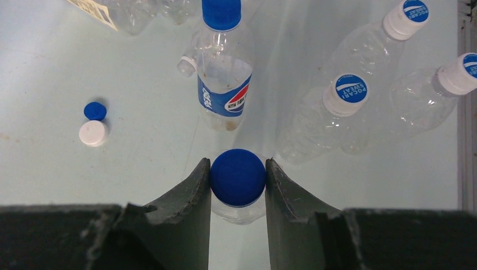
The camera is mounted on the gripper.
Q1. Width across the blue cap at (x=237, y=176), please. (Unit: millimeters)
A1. 30 millimeters, roughly.

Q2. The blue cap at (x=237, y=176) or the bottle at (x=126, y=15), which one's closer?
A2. I'd say the blue cap.

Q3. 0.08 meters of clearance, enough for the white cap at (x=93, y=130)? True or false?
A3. True.

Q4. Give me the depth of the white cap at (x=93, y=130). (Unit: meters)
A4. Depth: 0.368 meters.

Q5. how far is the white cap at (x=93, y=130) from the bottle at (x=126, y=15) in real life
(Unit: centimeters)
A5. Approximately 19.9 centimeters.

